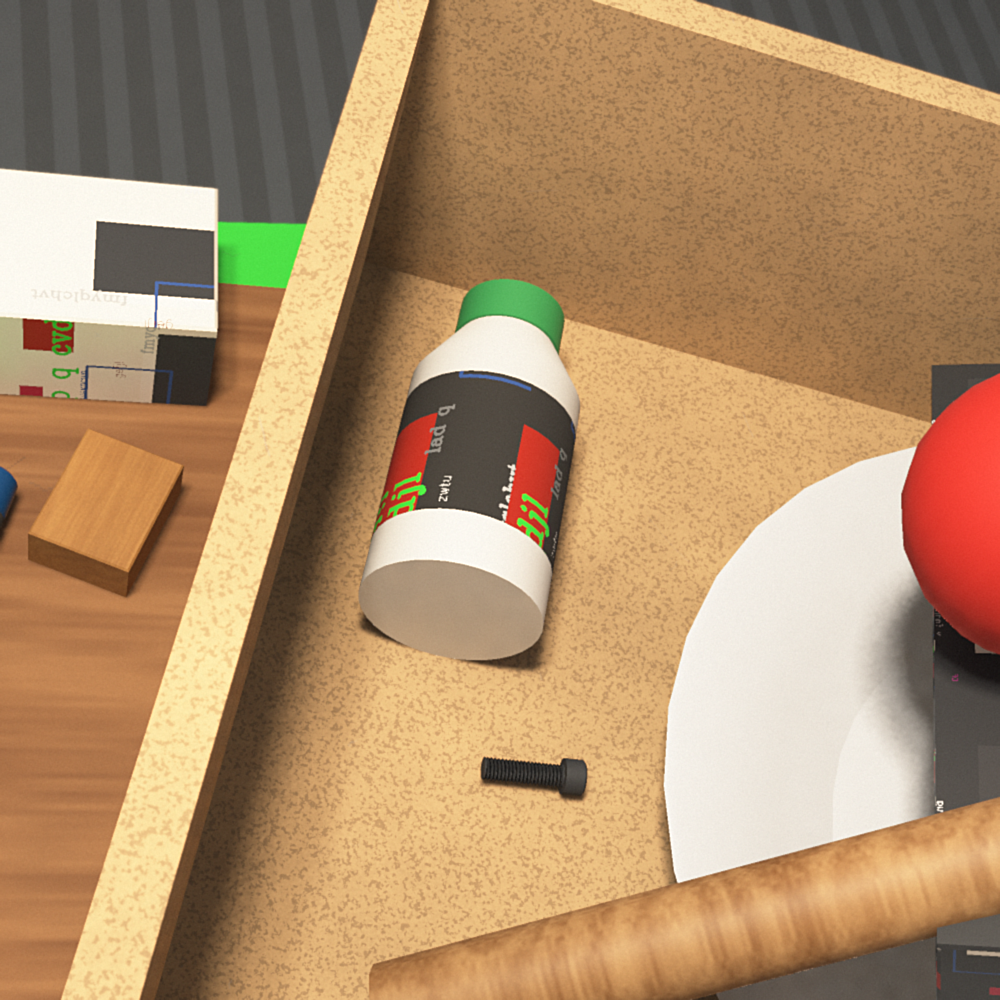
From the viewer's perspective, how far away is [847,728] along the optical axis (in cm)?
45.0

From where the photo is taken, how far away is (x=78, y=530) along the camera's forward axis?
0.420m

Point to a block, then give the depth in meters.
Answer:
(105, 512), 0.424 meters

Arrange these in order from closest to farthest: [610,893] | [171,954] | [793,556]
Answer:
[171,954]
[610,893]
[793,556]

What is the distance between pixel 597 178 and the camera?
460mm

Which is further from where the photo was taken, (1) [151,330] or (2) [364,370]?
(2) [364,370]

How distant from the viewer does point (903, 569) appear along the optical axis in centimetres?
47.4

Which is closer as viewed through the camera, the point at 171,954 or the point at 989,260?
the point at 171,954

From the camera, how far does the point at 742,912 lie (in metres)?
0.353

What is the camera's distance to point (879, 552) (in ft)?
1.546

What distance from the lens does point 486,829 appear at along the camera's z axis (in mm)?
415

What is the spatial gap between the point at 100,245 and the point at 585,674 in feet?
0.566

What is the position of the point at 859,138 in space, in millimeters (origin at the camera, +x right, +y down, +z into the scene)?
(94, -94, 433)

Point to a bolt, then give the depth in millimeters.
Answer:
(539, 773), 419 millimeters

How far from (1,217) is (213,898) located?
187 mm

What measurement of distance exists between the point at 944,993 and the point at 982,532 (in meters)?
0.104

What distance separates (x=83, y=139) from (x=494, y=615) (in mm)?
1360

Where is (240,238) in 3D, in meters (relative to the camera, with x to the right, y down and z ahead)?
(-0.078, -0.079, 0.501)

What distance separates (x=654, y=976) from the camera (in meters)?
0.354
